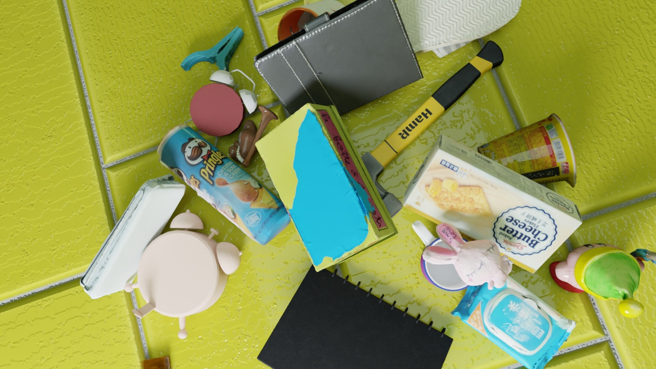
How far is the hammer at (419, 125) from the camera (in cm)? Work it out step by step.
Edge pixels: (494, 42), (383, 202)
Physical size across the line of sight: about 30.5 cm
Size in pixels = sqrt((494 - 383)^2 + (202 - 42)^2) = 195 px
Focal length: about 470 px
Distance = focal length * physical size / size in pixels = 470 * 30.5 / 195 = 73.5 cm
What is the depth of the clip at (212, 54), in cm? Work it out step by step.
Edge pixels: (182, 68), (243, 32)
Physical size across the line of sight: about 12.1 cm
Size in pixels = sqrt((243 - 182)^2 + (68 - 32)^2) = 71 px
Distance = focal length * physical size / size in pixels = 470 * 12.1 / 71 = 80.1 cm
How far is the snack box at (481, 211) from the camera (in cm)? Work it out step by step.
Edge pixels: (419, 168), (564, 242)
Physical size across the line of sight: about 22.2 cm
Size in pixels = sqrt((564 - 419)^2 + (242 - 168)^2) = 163 px
Distance = focal length * physical size / size in pixels = 470 * 22.2 / 163 = 64.0 cm
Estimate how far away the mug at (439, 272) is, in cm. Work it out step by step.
Edge pixels: (416, 220), (450, 291)
Physical size across the line of sight: about 11.2 cm
Size in pixels = sqrt((450 - 416)^2 + (291 - 220)^2) = 79 px
Distance = focal length * physical size / size in pixels = 470 * 11.2 / 79 = 66.6 cm
